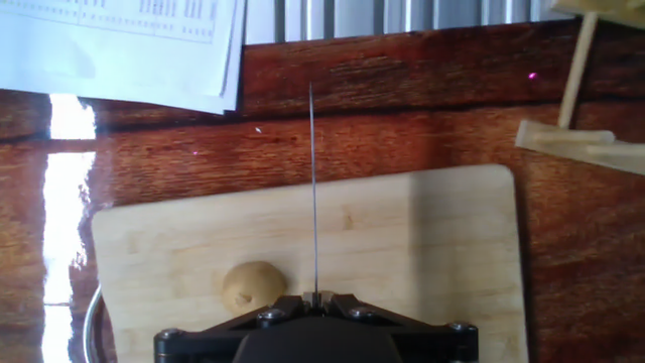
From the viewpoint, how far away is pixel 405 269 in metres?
0.360

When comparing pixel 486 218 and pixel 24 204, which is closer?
pixel 486 218

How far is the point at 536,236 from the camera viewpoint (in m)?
0.375

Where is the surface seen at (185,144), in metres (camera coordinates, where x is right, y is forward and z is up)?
(-0.115, 0.375, 0.027)

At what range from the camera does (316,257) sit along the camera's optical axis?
1.174ft

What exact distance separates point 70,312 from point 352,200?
0.841 feet

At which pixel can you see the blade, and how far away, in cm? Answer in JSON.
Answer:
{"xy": [313, 192], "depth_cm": 35.3}

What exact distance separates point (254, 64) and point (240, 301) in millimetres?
187

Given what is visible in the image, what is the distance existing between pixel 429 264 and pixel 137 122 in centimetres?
26.3

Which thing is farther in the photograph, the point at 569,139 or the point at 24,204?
the point at 24,204

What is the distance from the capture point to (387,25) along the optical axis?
36.7 cm

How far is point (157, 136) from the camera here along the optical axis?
1.231 feet

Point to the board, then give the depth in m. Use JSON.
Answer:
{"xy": [423, 251], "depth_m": 0.359}

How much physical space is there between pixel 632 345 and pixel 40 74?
1.755ft

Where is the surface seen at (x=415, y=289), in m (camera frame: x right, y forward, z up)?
(0.071, 0.361, -0.089)

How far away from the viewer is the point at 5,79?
370 mm

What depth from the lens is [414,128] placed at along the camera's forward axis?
37.1 cm

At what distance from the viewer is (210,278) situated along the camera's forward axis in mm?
364
